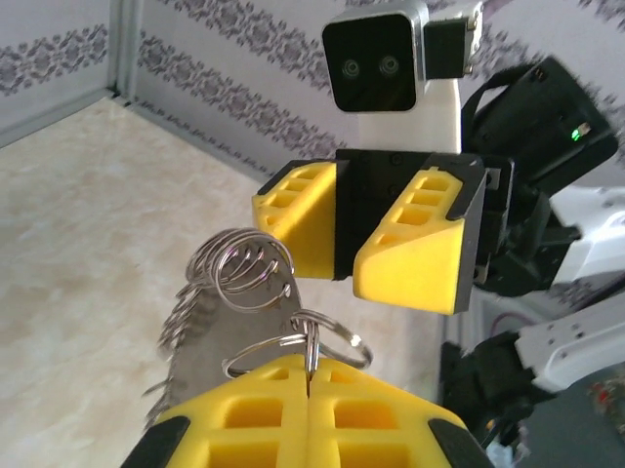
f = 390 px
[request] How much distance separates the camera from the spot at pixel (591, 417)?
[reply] Roughly 636 mm from the viewpoint.
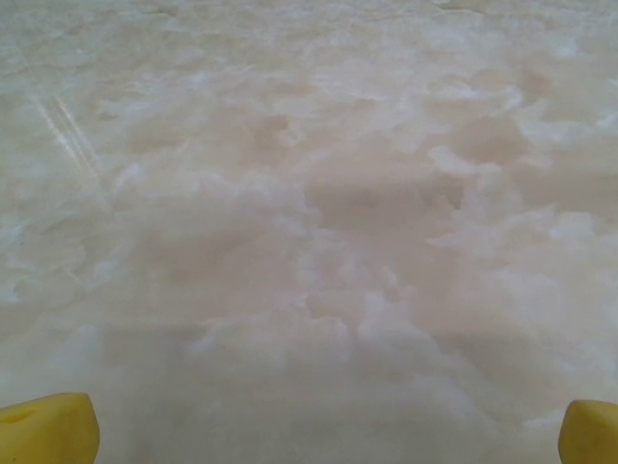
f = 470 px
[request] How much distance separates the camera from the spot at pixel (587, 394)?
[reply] Roughly 145 mm from the viewpoint.
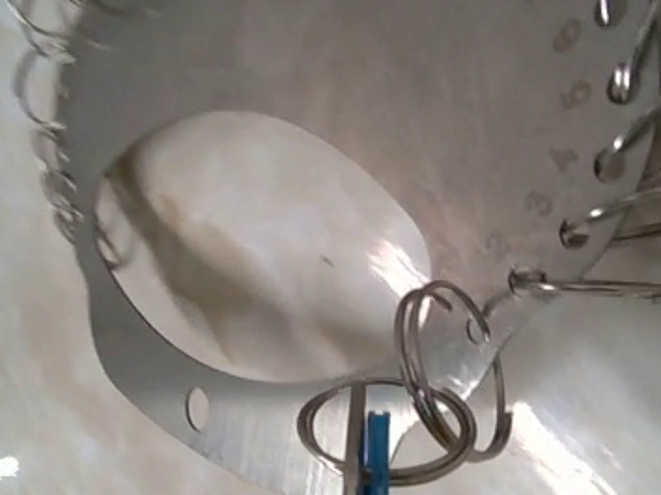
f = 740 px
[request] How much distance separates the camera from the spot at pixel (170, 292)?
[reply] Roughly 197 mm from the viewpoint.
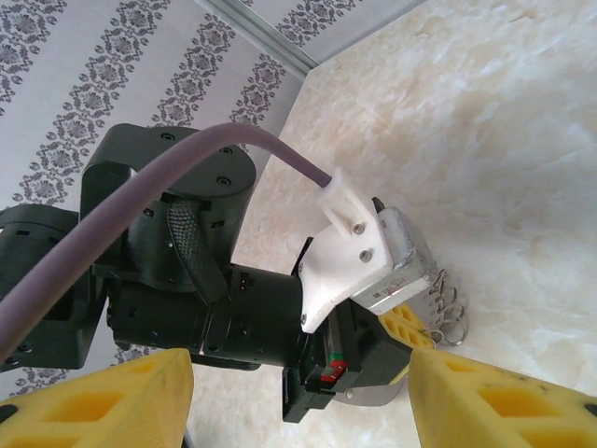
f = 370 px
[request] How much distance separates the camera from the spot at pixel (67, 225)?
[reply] Roughly 201 mm from the viewpoint.
